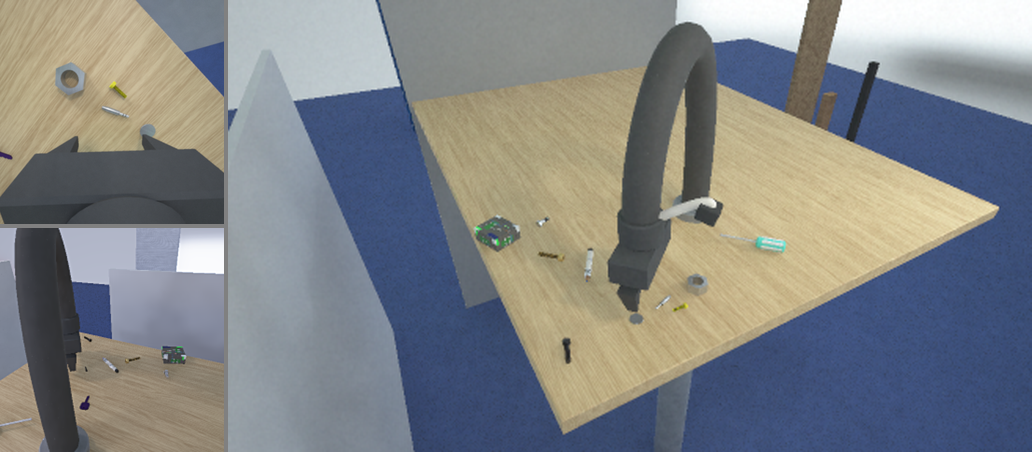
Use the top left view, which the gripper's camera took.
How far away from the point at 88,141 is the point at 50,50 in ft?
0.420

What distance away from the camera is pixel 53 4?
135 millimetres

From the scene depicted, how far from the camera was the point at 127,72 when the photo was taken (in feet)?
0.526

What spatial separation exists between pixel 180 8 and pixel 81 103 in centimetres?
63.4

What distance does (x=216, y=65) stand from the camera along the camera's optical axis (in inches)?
43.04

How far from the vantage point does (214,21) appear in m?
0.481

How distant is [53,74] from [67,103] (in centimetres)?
4.0

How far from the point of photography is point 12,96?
159 mm

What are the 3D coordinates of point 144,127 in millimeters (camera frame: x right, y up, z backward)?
(45, -22, -180)

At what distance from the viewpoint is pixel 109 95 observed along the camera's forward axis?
0.167 meters

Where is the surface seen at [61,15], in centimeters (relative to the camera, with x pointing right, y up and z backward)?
(-5.7, 10.7, -13.9)

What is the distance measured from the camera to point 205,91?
173 mm

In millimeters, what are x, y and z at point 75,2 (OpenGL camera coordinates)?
(-40, 119, -136)

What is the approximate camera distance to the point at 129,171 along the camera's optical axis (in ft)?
0.263

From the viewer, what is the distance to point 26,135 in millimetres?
175

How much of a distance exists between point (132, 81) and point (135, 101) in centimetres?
2.7

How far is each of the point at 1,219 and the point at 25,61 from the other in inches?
10.91
